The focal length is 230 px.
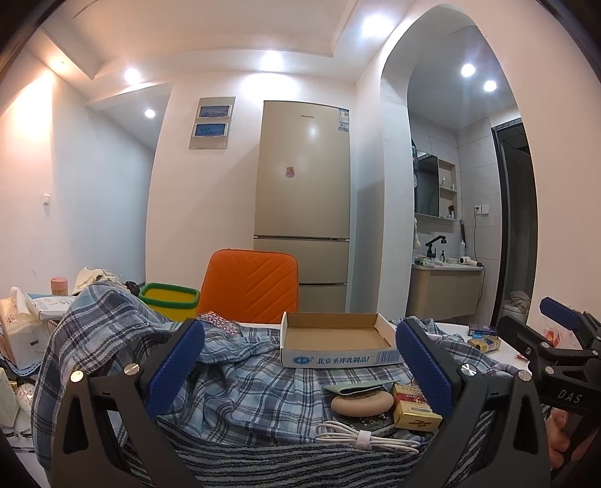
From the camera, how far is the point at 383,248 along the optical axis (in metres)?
1.391

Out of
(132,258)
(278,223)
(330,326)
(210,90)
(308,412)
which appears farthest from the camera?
(132,258)

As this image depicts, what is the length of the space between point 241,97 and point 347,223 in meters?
1.435

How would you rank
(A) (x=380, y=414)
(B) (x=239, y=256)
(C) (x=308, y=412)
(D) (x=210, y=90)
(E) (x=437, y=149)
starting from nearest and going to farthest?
(A) (x=380, y=414)
(C) (x=308, y=412)
(B) (x=239, y=256)
(D) (x=210, y=90)
(E) (x=437, y=149)

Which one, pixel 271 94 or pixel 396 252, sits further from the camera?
pixel 271 94

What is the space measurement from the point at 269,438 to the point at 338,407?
3.67 inches

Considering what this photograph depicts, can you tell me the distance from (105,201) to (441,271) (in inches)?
147.83

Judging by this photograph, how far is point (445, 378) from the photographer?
6.1 cm

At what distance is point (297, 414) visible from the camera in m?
0.247

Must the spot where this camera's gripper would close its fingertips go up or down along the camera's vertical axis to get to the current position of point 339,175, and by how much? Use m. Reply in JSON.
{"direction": "up", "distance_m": 0.472}

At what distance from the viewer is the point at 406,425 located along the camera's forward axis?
19.0 centimetres

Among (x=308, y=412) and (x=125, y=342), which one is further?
(x=308, y=412)

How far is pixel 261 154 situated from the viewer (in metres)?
1.167

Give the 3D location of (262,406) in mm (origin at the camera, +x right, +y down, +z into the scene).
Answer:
(-52, 208, 260)

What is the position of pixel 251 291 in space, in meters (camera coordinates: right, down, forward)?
(-0.171, 0.131, 0.784)

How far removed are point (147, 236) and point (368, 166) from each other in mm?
1812

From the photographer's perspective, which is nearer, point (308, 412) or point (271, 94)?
point (308, 412)

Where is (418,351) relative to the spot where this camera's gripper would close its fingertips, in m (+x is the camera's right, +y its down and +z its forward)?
(0.050, 0.007, -0.047)

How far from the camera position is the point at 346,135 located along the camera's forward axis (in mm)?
1233

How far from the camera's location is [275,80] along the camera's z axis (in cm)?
162.7

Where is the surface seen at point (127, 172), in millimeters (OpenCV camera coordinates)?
(-2540, -1193, 2526)

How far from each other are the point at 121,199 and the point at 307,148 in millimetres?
2912

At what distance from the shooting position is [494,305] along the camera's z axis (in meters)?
1.486

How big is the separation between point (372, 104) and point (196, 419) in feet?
6.403

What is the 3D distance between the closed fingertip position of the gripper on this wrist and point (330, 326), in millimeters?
453

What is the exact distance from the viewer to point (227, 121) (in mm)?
1598

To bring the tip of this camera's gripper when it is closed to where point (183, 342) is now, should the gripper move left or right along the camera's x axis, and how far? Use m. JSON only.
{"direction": "left", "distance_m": 0.051}
